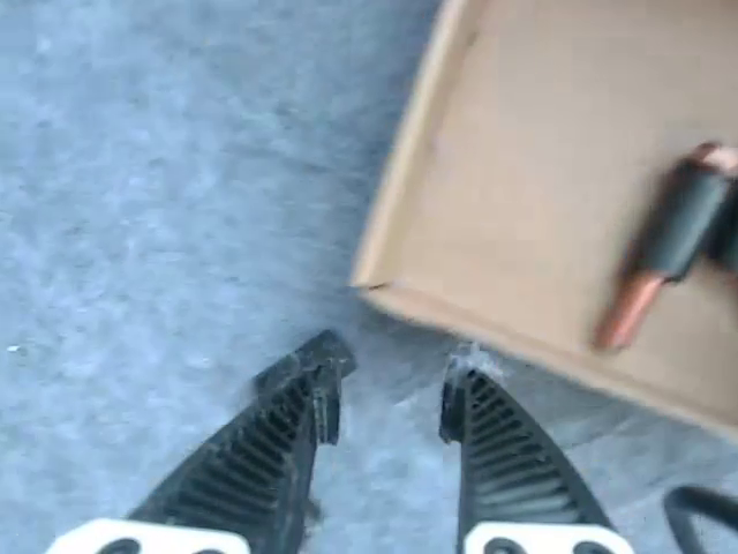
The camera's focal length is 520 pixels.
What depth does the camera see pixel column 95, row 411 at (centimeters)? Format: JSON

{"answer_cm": 20.3}

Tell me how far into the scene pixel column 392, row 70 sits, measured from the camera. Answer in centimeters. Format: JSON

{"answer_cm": 19.1}

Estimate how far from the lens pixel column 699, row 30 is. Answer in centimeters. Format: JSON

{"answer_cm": 17.9}

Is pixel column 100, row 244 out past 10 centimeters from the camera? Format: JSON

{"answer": true}

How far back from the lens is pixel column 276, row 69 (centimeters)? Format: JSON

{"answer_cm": 19.4}

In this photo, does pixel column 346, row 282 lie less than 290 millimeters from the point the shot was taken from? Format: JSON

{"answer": true}

